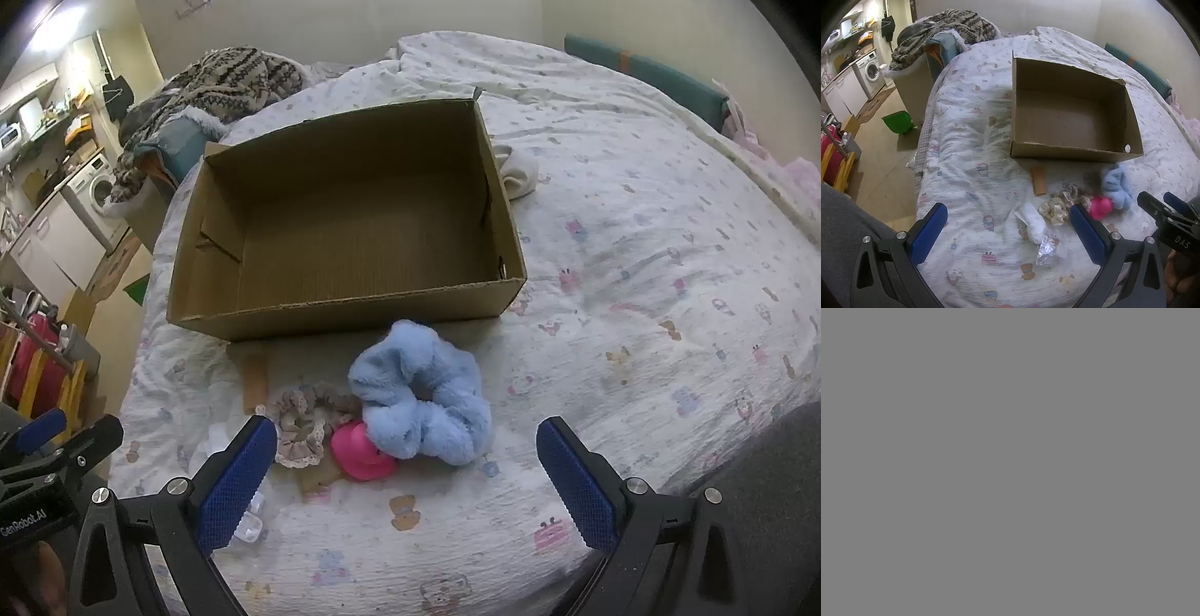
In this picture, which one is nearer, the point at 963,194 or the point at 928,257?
the point at 928,257

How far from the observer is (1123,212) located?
0.693 feet

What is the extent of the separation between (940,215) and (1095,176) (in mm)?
293

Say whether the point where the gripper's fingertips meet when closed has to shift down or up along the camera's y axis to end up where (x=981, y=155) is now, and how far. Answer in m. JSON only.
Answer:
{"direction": "up", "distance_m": 0.046}

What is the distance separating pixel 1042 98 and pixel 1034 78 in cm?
6.0

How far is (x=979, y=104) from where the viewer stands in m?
0.361

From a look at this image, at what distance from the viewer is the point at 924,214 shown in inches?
8.19

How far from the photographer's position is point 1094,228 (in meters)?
0.072

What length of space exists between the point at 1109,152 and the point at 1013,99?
18.3 cm

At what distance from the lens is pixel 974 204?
235 mm

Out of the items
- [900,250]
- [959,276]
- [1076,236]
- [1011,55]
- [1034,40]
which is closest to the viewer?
[900,250]

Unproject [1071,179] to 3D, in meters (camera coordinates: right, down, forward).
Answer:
(0.123, 0.036, 0.265)

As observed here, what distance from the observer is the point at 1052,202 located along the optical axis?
0.230 meters

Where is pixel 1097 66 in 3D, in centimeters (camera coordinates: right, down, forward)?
(57.2, -61.1, 66.1)

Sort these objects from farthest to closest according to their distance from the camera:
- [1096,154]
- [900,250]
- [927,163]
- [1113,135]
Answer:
[1113,135]
[927,163]
[1096,154]
[900,250]

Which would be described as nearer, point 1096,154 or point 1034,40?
point 1096,154

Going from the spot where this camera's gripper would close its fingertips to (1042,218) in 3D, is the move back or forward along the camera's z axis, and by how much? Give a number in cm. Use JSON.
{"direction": "forward", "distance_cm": 8.1}

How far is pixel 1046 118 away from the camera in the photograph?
32.0 centimetres

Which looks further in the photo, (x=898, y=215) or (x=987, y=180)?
(x=898, y=215)

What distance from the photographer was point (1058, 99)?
0.333 m

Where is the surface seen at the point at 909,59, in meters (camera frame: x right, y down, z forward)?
(-0.488, -0.506, 0.462)

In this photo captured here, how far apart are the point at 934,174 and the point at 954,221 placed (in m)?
0.094

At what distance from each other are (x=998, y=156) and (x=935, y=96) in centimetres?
27.0

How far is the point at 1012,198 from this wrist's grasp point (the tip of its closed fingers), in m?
0.113

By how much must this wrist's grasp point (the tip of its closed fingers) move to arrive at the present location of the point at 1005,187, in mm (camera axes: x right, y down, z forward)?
(-5, 10, 118)

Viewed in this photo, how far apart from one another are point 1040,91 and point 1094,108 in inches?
6.24

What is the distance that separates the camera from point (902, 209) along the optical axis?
27.09 inches
